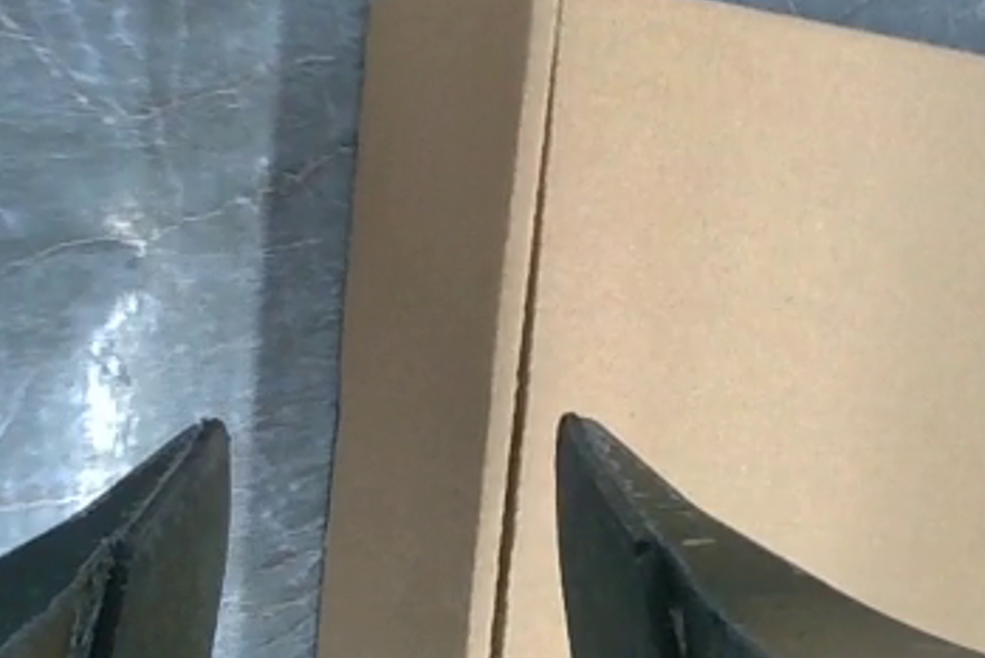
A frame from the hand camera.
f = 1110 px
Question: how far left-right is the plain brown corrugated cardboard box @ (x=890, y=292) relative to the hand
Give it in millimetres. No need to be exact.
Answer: Right 108 mm.

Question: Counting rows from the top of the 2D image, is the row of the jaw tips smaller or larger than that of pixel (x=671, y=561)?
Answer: Smaller.

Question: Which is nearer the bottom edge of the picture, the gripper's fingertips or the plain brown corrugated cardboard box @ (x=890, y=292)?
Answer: The gripper's fingertips.

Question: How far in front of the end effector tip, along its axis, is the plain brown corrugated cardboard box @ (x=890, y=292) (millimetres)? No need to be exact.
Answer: About 75 mm.

